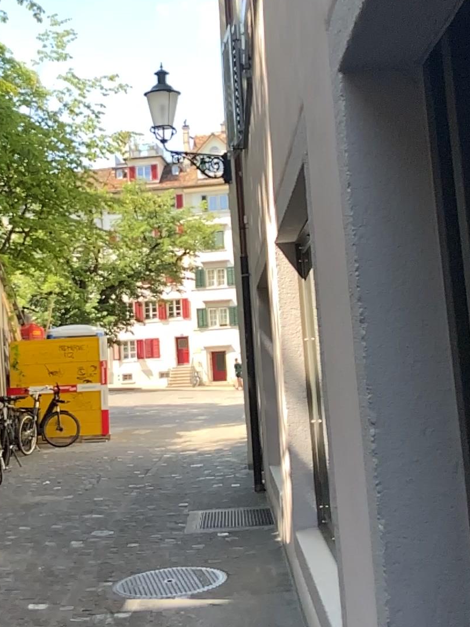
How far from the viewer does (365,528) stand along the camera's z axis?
2224 millimetres

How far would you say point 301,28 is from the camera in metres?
3.32

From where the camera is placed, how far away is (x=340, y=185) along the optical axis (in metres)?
2.27

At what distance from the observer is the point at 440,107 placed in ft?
7.22

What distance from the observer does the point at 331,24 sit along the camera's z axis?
6.96 ft

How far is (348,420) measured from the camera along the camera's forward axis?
2.37 metres

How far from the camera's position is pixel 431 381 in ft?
7.26

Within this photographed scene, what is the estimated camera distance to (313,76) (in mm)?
3215
